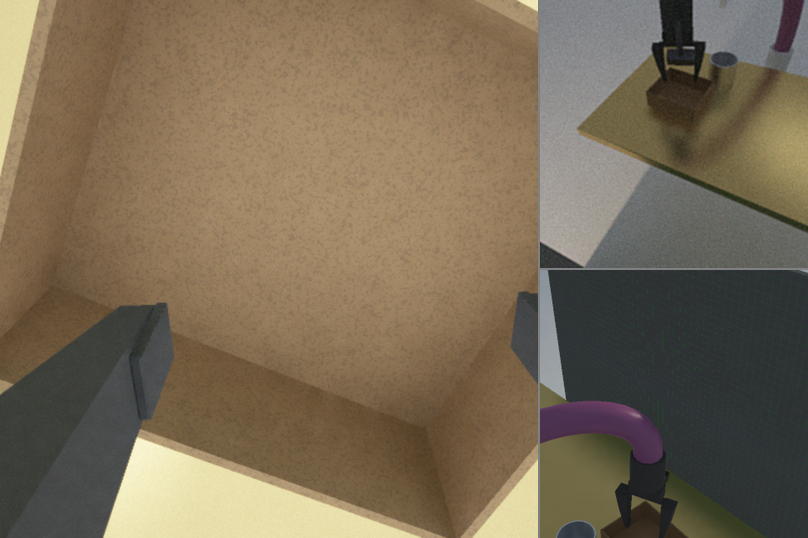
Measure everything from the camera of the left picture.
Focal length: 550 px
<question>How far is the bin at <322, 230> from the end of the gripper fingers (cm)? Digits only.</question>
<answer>6.8</answer>
